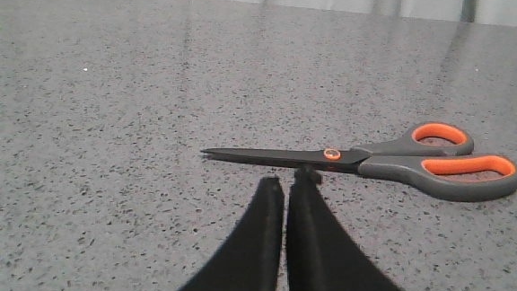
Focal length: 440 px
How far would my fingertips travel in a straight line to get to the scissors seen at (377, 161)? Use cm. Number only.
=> 17.0
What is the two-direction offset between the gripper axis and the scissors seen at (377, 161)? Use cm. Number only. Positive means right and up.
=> (5.8, -7.0)
